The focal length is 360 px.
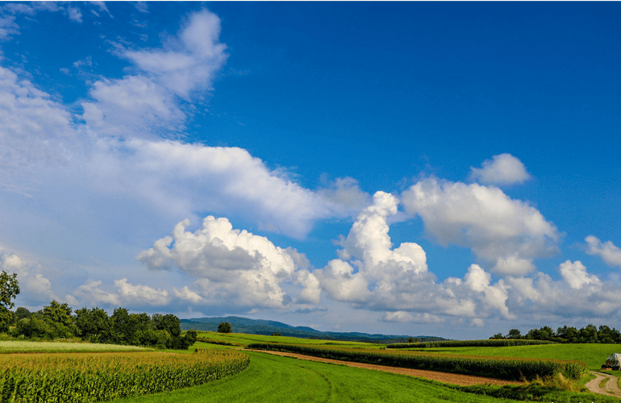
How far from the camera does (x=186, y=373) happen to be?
31.3m

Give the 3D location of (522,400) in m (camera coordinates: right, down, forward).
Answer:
(17.19, 16.21, 29.02)

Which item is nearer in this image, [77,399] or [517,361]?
[77,399]

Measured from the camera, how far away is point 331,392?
30.3m

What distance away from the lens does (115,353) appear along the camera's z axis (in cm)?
5909

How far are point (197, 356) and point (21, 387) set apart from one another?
22550 millimetres

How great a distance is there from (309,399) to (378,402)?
17.1 ft

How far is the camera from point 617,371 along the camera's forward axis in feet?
193

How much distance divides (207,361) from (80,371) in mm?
16524

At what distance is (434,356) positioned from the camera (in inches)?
2498

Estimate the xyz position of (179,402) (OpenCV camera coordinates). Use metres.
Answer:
(-8.81, 13.53, 24.03)

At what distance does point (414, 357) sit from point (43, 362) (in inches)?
2256

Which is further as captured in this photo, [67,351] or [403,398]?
[67,351]

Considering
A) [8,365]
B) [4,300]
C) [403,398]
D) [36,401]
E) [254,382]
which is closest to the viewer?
[36,401]

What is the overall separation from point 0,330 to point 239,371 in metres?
61.4

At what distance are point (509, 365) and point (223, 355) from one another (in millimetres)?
40165

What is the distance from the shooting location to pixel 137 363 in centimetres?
2816

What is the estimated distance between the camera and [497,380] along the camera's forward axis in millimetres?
48062

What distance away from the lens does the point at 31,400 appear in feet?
60.1

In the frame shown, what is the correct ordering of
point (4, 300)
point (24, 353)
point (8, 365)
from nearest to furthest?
1. point (8, 365)
2. point (24, 353)
3. point (4, 300)

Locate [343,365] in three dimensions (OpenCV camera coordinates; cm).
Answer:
(550, 2765, 6022)

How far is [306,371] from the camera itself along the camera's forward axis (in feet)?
156
